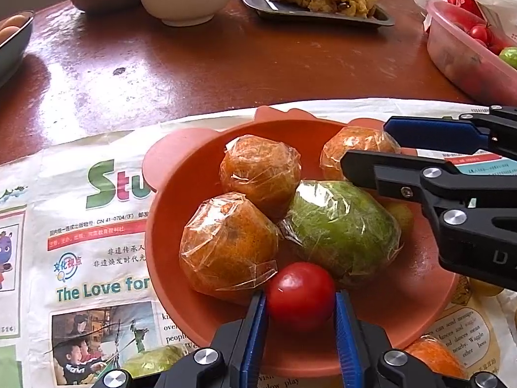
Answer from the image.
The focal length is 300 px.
<question>Width across the red tomato at (300, 297), please. Tell me briefly.</question>
<answer>About 2.7 cm.</answer>
<question>Which object has the greater depth, the orange plate or the red tomato at (300, 297)? Tell me briefly.</question>
<answer>The orange plate is deeper.</answer>
<question>The green fruit at (339, 230) — depth? Tell me briefly.</question>
<answer>12.2 cm or so.</answer>
